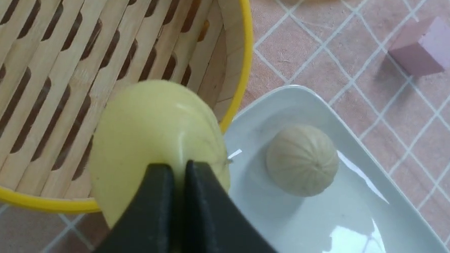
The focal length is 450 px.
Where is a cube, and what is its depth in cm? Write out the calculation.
Position in the image: (426, 47)
Opposite edges: (405, 26), (447, 68)
Size in the image = sqrt((447 - 405)**2 + (68 - 26)**2) = 59 px
Actual size ~ 5.0 cm
Distance = focal length * actual size / size in the image = 450 * 5.0 / 59 = 38.1 cm
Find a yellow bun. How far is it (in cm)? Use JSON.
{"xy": [157, 129], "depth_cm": 11.9}
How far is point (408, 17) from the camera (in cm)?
41.2
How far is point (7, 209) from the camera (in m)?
0.291
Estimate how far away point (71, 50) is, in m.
0.294
